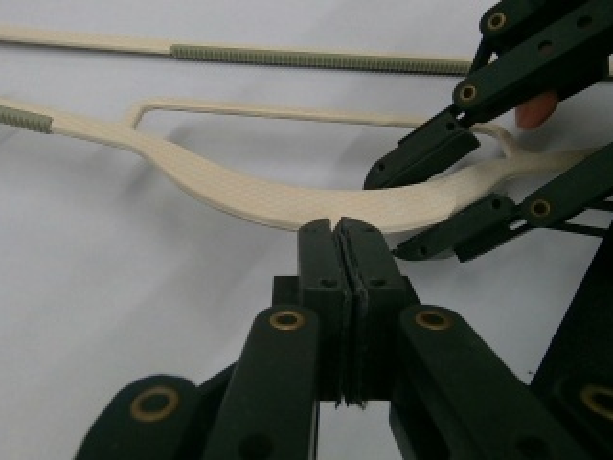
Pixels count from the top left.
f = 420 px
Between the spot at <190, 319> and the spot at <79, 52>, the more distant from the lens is the spot at <79, 52>.
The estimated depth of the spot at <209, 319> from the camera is 15 centimetres.
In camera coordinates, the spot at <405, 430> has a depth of 7 centimetres.
